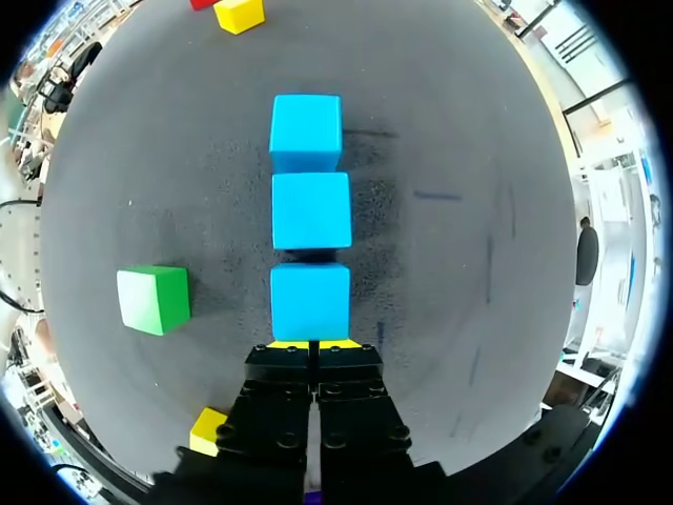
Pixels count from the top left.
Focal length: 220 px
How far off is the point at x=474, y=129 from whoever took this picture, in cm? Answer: 12.0
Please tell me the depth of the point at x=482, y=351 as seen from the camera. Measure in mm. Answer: 119
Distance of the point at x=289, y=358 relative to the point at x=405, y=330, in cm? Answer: 7.4
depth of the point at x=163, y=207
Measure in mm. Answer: 107
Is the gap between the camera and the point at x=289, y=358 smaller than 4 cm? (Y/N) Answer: N
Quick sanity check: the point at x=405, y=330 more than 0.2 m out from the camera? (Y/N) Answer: N
